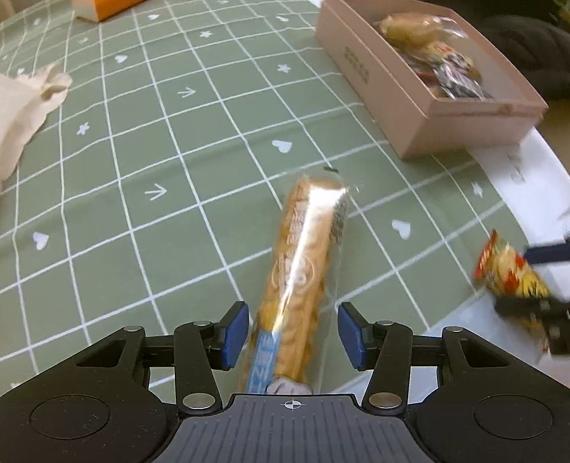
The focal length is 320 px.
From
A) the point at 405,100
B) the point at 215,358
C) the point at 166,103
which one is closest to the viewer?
the point at 215,358

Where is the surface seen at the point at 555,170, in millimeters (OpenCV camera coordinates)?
(333, -77, 279)

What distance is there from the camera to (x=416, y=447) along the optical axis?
44mm

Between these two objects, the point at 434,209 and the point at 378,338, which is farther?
the point at 434,209

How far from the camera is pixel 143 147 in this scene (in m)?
0.226

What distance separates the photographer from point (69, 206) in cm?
19.7

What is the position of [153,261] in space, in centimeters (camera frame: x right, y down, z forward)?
(-8.3, 1.9, 18.8)

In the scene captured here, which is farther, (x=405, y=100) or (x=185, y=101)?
(x=185, y=101)

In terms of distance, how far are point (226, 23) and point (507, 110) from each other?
326 millimetres

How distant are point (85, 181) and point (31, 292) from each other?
0.310ft

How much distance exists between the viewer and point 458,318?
19.3 cm

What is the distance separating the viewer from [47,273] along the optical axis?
173 mm

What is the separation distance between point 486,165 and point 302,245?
0.726ft

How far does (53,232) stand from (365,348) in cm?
21.8

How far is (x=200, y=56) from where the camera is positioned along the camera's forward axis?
0.932 feet

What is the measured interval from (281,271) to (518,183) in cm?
27.2

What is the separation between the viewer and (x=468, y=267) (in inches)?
8.30

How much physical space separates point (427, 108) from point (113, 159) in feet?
0.788

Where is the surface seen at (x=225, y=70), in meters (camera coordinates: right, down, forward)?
(-0.059, -0.156, 0.276)

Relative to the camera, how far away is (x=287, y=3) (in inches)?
14.32

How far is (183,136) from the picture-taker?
23.5 cm

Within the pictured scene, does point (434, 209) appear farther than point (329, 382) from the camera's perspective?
Yes

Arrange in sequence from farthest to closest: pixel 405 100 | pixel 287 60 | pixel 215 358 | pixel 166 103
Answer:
pixel 287 60
pixel 166 103
pixel 405 100
pixel 215 358
